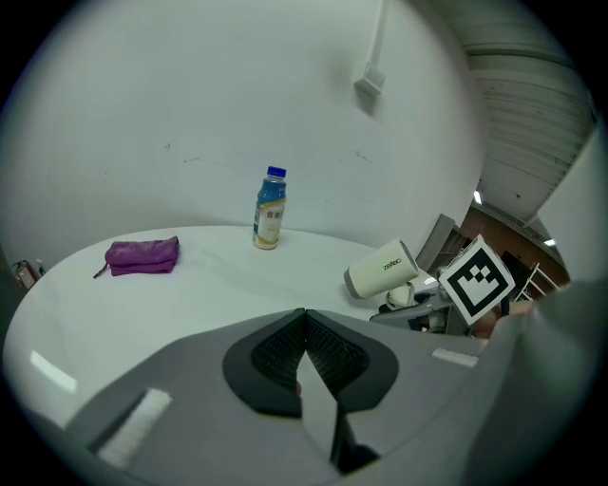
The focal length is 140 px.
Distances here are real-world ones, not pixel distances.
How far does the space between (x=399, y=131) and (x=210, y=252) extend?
794mm

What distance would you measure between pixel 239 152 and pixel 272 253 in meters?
0.297

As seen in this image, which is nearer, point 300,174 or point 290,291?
point 290,291

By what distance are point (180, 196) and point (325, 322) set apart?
489 millimetres

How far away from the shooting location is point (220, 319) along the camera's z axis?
0.183m

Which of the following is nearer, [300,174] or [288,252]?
[288,252]

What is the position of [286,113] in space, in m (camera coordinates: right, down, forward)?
(-0.047, -0.361, 0.322)

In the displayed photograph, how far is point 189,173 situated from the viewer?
0.318m

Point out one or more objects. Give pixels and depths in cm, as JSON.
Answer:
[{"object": "dryer", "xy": [382, 270], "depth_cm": 20.1}]

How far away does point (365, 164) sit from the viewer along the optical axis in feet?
1.566

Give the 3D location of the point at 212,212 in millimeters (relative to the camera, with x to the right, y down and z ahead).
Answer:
(-280, -91, 394)

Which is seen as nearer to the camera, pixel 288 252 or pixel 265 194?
pixel 265 194

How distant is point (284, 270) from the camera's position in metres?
0.321

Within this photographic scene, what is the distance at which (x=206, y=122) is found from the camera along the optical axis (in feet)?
0.885

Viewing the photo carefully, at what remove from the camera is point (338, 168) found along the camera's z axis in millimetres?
455

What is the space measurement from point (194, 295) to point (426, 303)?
35.6 cm

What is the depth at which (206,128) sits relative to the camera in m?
0.278

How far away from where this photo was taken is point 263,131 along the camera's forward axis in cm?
33.2
